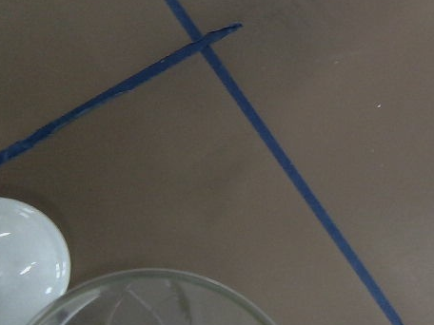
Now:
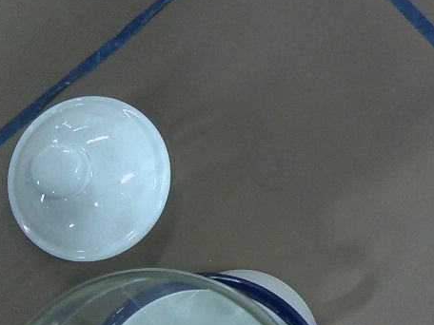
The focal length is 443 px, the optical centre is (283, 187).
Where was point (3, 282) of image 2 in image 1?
out of view
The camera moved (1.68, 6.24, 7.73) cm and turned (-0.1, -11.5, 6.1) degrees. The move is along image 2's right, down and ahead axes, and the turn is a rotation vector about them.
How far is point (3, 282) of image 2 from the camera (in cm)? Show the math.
Match in image 1: out of view, so can't triangulate
Depth by eye ≈ 29.4 cm
